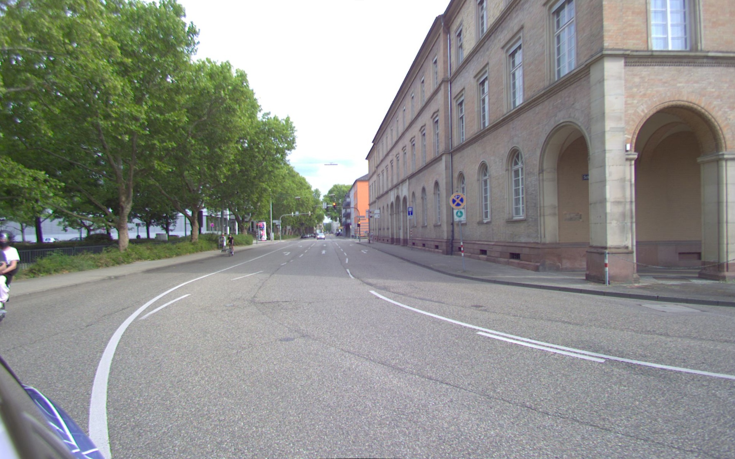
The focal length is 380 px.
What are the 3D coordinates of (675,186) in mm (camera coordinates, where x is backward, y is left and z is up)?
(-13339, -10974, 1409)

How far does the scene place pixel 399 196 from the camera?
36306 millimetres

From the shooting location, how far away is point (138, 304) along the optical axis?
8.97m

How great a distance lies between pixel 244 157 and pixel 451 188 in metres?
19.7

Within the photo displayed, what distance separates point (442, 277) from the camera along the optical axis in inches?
535

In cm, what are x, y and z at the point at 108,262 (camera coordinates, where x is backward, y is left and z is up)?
(-1899, 1257, -166)

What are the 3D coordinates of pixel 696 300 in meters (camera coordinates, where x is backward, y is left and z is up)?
(-8.08, -7.08, -1.49)

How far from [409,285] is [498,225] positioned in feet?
23.2

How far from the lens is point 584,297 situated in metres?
8.94

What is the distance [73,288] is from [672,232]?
799 inches

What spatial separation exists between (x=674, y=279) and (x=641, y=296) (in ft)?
10.4

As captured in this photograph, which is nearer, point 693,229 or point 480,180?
point 693,229

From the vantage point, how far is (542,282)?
10732 millimetres

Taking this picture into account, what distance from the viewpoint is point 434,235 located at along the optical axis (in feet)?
82.1

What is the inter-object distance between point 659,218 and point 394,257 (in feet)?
46.2

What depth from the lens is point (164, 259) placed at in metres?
25.6

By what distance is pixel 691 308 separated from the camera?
745cm

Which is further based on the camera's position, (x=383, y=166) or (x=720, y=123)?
(x=383, y=166)

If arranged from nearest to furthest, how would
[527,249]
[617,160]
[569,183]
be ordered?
[617,160], [569,183], [527,249]

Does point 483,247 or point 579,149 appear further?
point 483,247

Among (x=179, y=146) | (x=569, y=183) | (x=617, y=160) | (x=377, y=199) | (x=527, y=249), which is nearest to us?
(x=617, y=160)

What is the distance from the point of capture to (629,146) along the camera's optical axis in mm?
10007

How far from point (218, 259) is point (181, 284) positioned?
1647 centimetres
